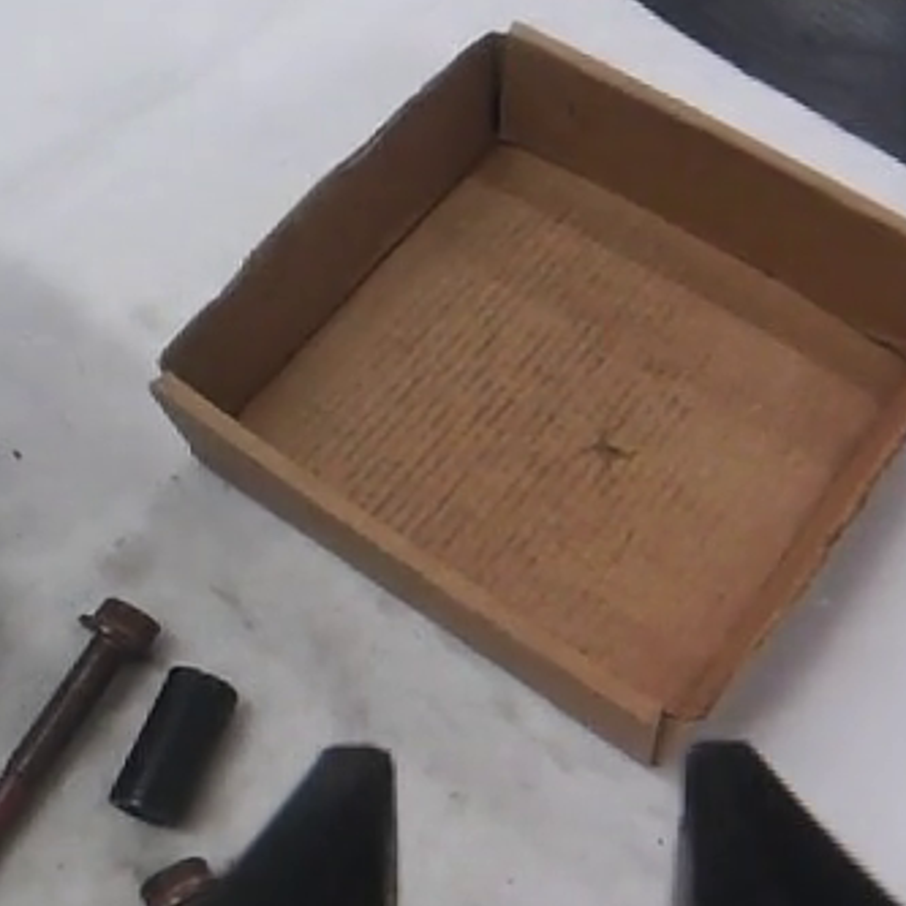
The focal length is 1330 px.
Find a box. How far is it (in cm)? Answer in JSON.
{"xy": [406, 561], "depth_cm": 30.6}
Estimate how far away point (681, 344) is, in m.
0.381
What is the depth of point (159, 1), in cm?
44.4
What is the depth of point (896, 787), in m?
0.323
